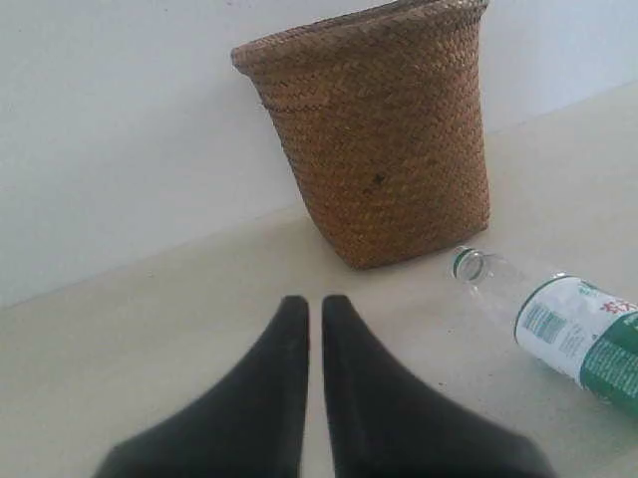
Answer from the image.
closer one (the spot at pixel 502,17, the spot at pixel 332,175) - The spot at pixel 332,175.
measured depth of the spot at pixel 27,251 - 634 millimetres.
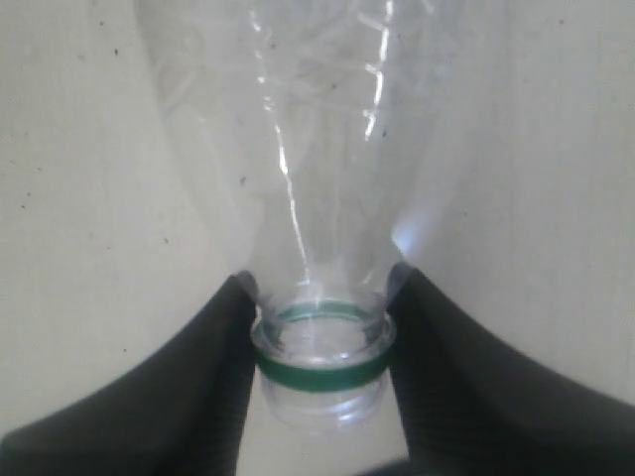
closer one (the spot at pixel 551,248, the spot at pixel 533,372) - The spot at pixel 533,372.
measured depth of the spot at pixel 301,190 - 141 millimetres.
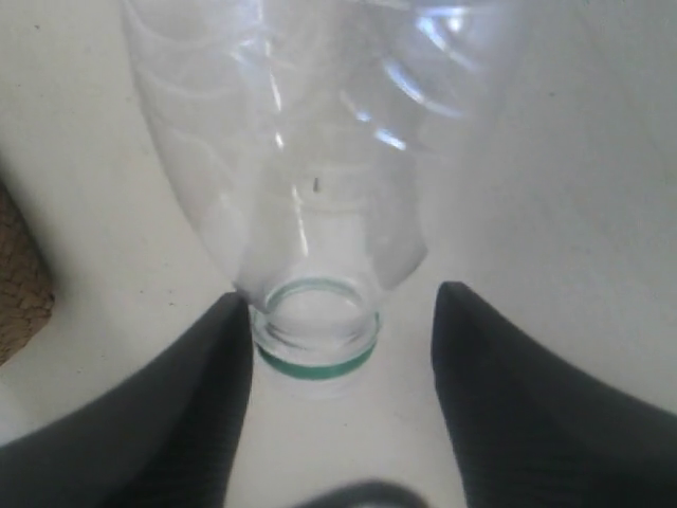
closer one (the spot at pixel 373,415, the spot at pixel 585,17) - The spot at pixel 585,17.
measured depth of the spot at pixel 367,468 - 196 millimetres.
